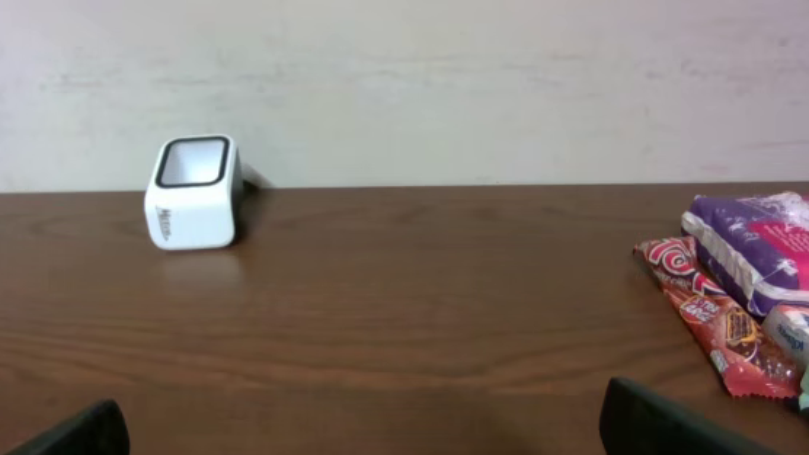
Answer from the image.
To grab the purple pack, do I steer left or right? Right.
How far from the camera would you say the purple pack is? The depth is 352 millimetres.
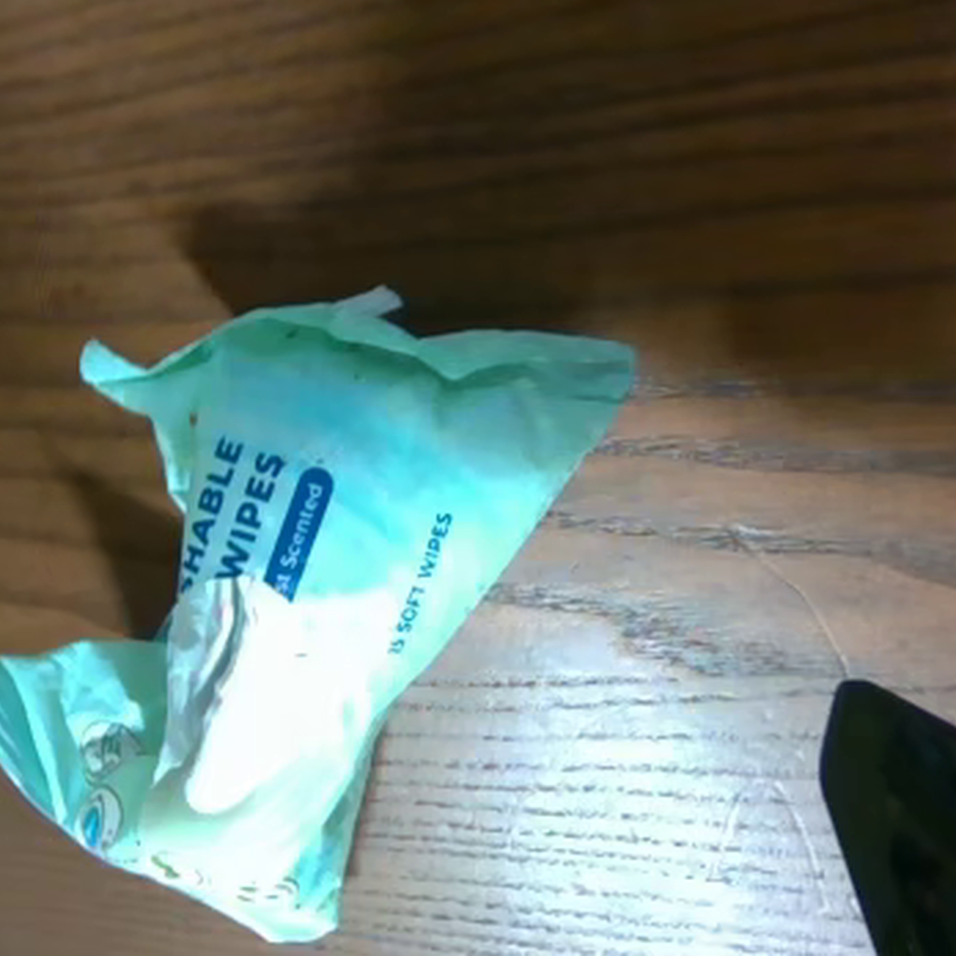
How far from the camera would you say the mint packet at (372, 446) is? The depth is 120 millimetres.
